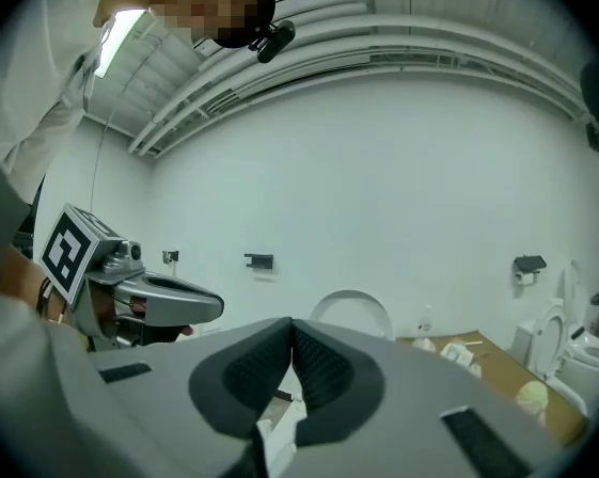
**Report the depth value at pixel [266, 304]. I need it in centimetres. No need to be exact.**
103 centimetres

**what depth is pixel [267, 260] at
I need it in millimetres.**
1029 millimetres

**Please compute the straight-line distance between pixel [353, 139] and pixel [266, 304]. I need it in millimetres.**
1254 millimetres

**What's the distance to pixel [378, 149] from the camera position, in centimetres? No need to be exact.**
88 centimetres

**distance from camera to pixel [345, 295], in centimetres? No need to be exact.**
64 centimetres

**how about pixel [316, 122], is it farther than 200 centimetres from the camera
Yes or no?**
no

